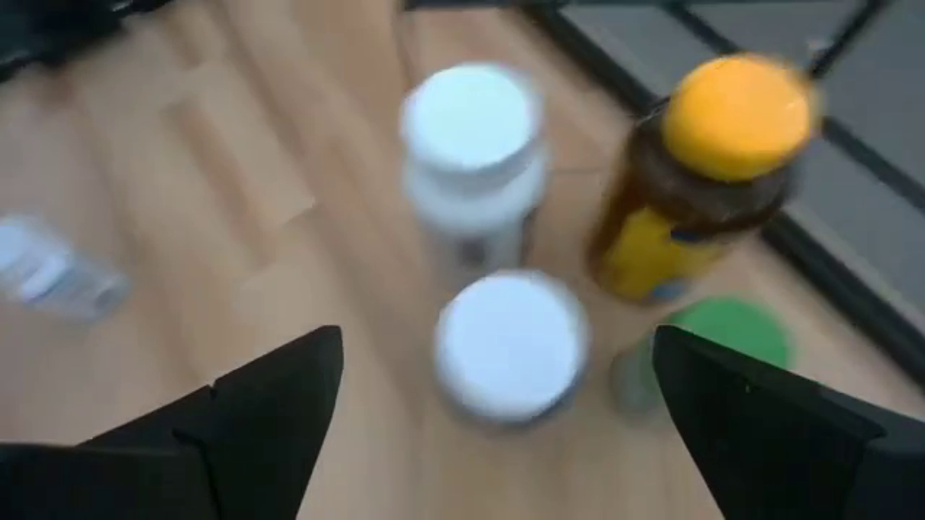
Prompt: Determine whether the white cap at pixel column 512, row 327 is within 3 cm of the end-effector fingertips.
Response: no

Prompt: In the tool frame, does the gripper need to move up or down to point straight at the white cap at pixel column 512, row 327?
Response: In the gripper frame, pointing straight at the white cap at pixel column 512, row 327 requires the gripper to move down.

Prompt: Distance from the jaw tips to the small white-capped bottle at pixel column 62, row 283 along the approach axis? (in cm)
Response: Around 18.5 cm to go.

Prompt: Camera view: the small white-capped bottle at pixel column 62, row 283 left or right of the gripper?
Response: Should be left.

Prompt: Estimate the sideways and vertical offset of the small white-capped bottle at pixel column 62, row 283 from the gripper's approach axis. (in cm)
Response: Move the gripper 27.3 cm to the left and 6.4 cm down.

